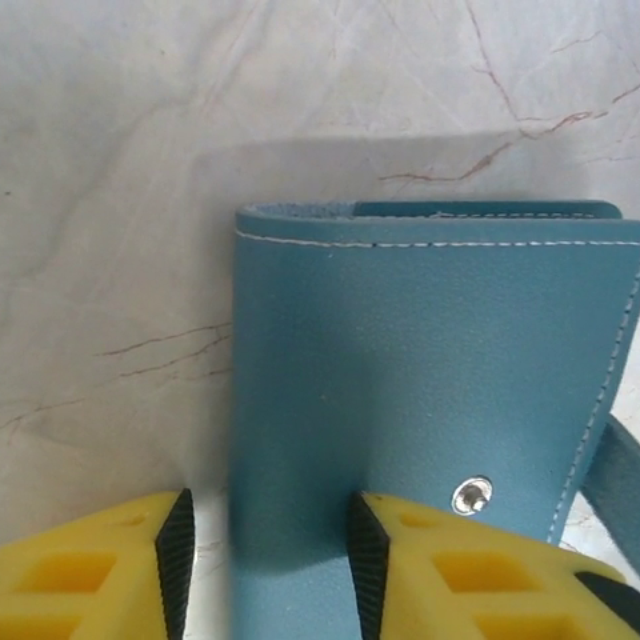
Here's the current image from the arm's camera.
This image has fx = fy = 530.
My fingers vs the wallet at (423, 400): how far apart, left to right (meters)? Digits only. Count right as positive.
0.025
